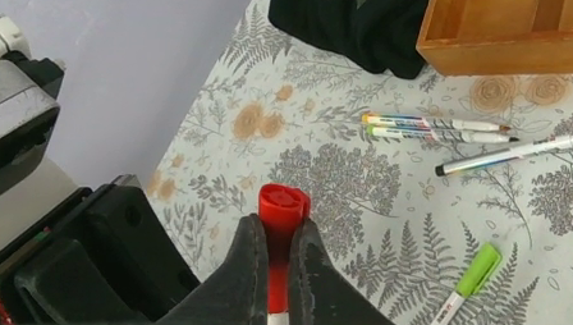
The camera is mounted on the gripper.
Of the two, the spot at [42, 238] and the spot at [557, 246], the one nearest the camera is the spot at [42, 238].
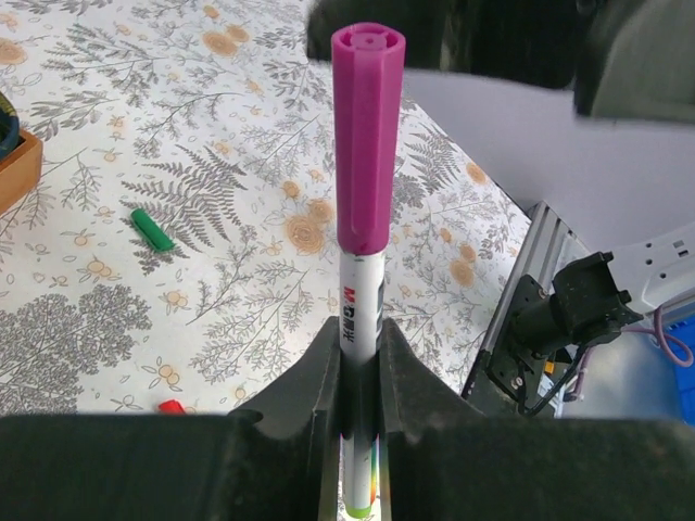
Of the two, the spot at [531, 375] and the spot at [281, 368], the one nearest the camera is the spot at [281, 368].
